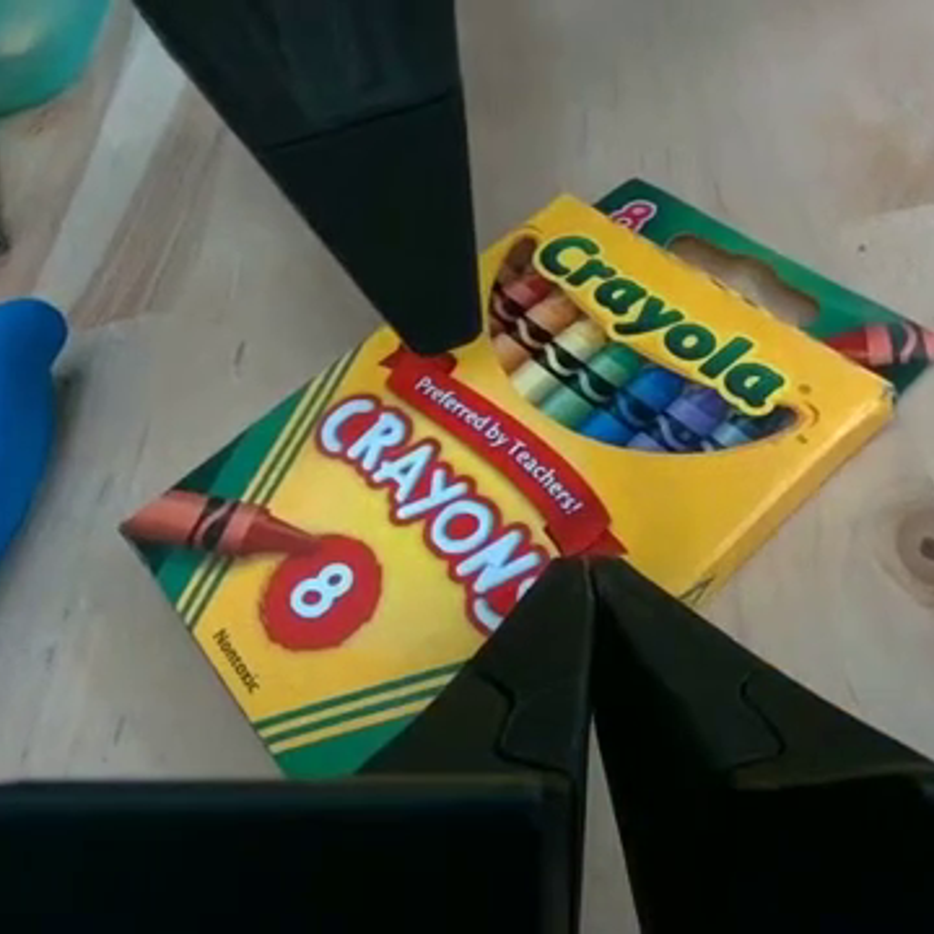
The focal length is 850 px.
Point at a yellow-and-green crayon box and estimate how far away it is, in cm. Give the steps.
Location: (642, 416)
Endpoints: (232, 690), (755, 306)
Span in pixels = √((755 − 232)² + (690 − 306)²) = 649 px
Physical span ≈ 8.8 cm
Distance = focal length × physical span ÷ span in pixels = 850 × 8.8 ÷ 649 = 11.5 cm
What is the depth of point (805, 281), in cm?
12.5
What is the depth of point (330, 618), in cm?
10.9
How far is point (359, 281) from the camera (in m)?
0.119
